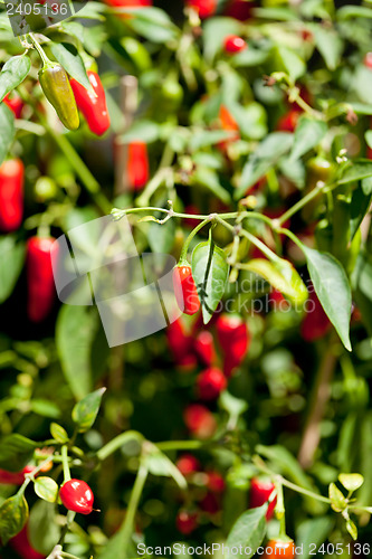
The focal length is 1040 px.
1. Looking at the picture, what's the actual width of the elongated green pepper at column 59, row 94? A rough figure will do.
1cm.
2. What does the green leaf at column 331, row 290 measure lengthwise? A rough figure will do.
4cm.
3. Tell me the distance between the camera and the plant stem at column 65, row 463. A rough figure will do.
38cm.
